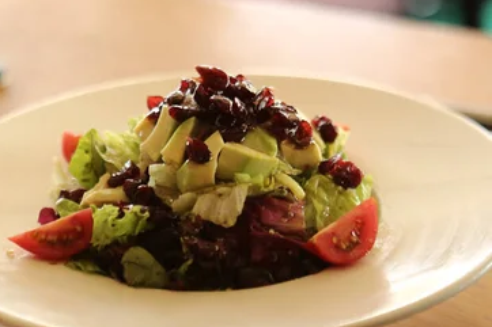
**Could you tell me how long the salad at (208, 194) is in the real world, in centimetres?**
Roughly 19.2 centimetres

